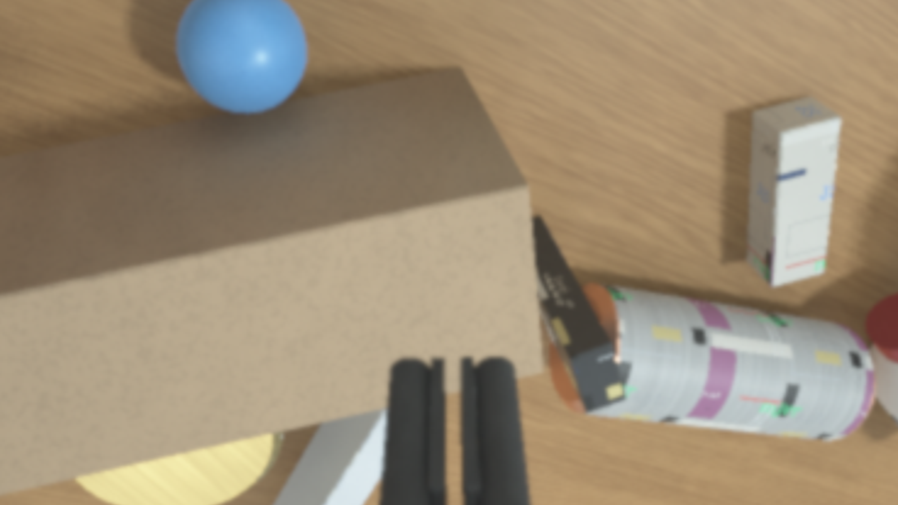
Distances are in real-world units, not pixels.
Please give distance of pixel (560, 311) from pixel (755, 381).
104 mm
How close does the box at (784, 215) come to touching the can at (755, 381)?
13 mm
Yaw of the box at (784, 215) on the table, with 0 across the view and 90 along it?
79 deg
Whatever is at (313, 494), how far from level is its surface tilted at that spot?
89 deg
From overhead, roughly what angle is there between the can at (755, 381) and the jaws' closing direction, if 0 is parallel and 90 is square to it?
18 deg
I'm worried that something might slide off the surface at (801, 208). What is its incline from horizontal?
0 deg
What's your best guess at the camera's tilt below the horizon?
55 deg
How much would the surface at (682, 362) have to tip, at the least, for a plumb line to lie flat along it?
55 deg
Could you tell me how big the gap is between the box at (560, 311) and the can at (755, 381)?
9 mm
